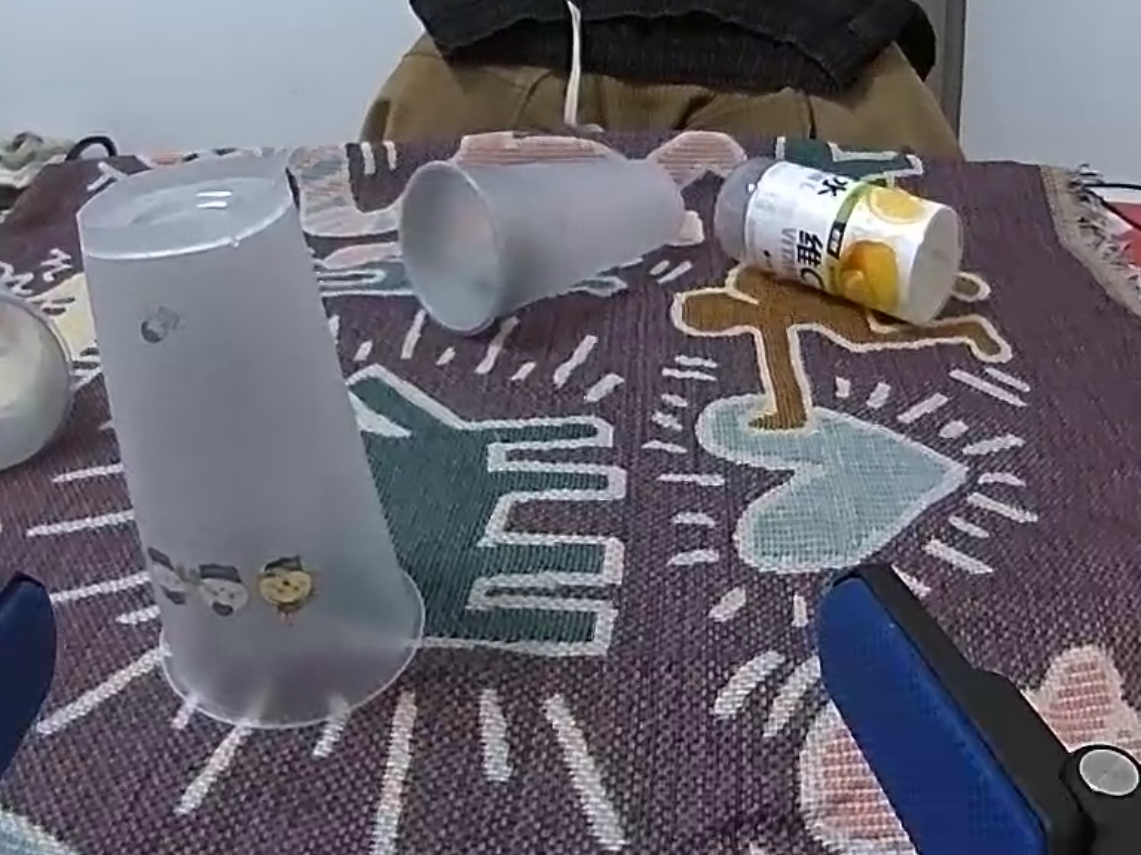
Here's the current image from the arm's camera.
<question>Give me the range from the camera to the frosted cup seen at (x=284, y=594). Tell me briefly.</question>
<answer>0.236 meters, roughly.</answer>
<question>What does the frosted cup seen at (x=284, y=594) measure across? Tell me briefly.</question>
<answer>Just about 0.063 meters.</answer>
